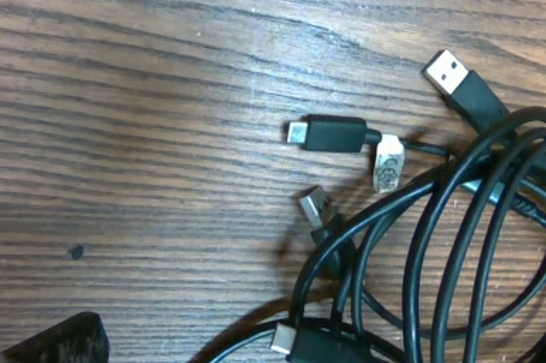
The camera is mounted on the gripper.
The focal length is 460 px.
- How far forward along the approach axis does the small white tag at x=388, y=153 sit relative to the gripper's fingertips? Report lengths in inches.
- 3 inches
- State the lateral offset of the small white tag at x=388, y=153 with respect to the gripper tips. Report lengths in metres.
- Right 0.02 metres
